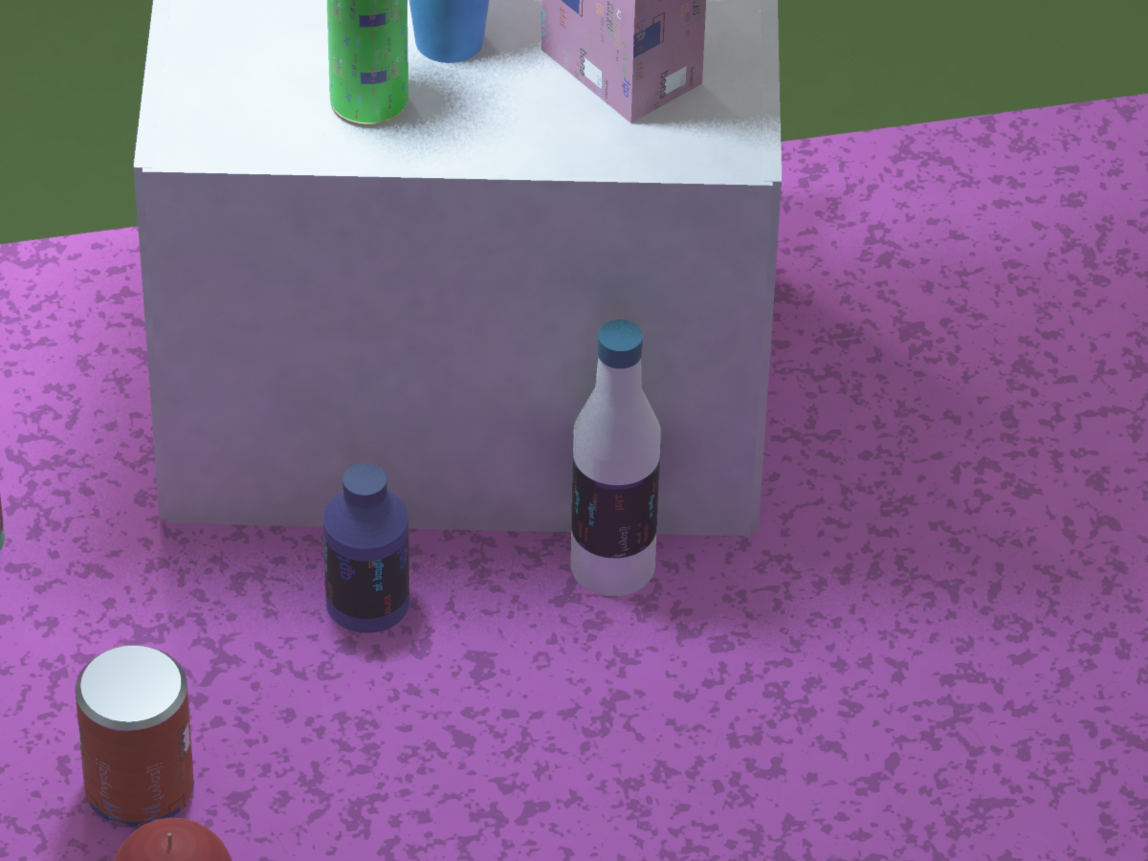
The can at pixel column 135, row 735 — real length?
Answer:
~0.12 metres
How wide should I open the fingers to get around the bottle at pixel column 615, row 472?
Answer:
~0.06 metres
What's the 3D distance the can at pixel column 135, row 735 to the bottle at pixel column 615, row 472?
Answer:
~0.38 metres
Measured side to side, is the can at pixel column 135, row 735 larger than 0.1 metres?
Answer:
no
